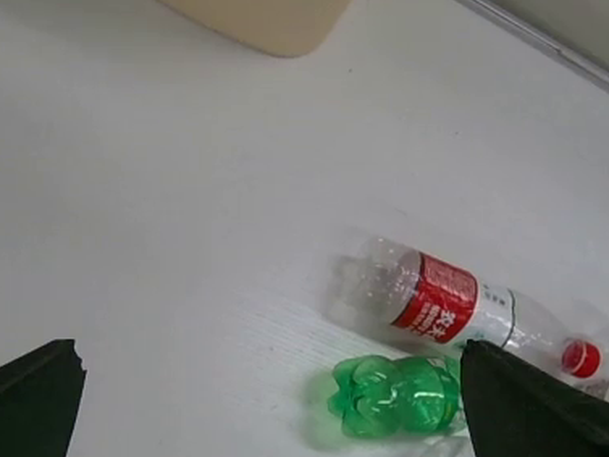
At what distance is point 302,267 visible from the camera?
517mm

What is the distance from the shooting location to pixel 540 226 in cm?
62.0

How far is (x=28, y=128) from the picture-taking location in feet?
1.585

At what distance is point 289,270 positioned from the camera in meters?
0.512

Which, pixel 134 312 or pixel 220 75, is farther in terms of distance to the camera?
pixel 220 75

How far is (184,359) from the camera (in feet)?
1.501

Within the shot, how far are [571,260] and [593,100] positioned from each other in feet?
0.674

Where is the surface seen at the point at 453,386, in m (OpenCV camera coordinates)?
(0.110, 0.118, 0.463)

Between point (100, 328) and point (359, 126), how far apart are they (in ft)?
0.959

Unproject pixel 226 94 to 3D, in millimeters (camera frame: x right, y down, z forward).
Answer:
(-67, -114, 553)

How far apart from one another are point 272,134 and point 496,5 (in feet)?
1.107

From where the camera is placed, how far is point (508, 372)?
116mm

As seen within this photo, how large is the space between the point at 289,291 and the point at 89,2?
29.5cm

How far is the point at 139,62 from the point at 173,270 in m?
0.183

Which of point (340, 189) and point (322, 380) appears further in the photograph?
point (340, 189)

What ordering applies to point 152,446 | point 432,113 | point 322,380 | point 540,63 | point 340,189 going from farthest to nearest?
point 540,63 → point 432,113 → point 340,189 → point 322,380 → point 152,446

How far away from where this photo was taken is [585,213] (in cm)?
64.7

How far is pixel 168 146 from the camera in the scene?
51.7 centimetres

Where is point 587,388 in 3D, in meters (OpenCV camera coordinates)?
(0.241, 0.136, 0.529)

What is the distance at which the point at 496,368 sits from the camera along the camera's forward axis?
123mm

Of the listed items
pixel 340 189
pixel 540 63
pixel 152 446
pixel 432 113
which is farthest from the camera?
pixel 540 63

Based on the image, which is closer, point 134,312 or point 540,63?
point 134,312

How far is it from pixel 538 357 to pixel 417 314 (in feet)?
0.415
